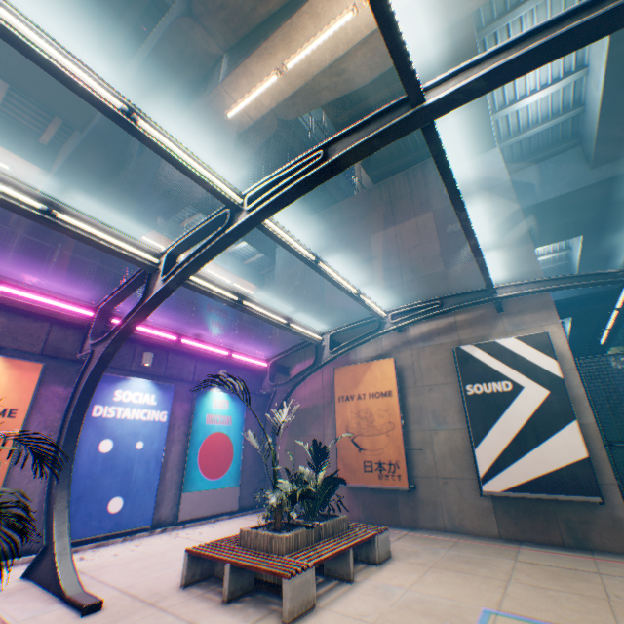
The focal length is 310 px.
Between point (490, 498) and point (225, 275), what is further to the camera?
point (225, 275)

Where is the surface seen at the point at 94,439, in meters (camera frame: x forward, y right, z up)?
(8.97, -6.26, -3.66)

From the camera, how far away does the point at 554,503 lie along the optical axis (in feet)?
28.2

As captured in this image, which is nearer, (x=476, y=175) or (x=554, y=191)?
(x=476, y=175)

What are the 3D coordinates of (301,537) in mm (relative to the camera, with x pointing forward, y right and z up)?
(6223, -204, -4502)

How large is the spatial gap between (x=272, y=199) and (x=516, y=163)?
15614 mm

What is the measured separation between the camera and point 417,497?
34.6 feet

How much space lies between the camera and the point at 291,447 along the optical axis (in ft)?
46.3

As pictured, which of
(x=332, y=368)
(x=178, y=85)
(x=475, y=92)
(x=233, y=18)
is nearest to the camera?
(x=475, y=92)

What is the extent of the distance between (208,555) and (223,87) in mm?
11901

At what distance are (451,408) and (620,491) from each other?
16.8m

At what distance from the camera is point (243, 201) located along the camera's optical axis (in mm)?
6258

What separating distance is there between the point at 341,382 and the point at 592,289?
2325cm

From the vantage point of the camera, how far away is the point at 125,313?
10688mm

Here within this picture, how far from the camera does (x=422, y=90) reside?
436cm

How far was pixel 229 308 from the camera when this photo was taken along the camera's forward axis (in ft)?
86.4

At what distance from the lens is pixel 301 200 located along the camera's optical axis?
18.1m

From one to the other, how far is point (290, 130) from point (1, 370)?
46.5 ft

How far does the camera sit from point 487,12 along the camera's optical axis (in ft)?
33.6

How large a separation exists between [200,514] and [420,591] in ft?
27.0

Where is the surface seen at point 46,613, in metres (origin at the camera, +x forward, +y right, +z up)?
(5.00, -4.26, -4.84)

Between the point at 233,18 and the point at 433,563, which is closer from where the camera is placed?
the point at 433,563

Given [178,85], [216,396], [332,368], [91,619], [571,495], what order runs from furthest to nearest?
1. [332,368]
2. [216,396]
3. [178,85]
4. [571,495]
5. [91,619]
